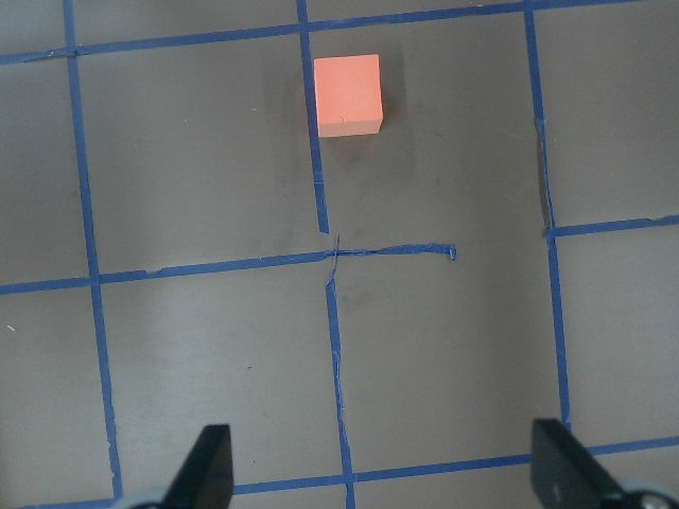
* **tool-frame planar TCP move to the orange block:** left: 0.9cm and up: 17.5cm
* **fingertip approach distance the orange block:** 31.7cm
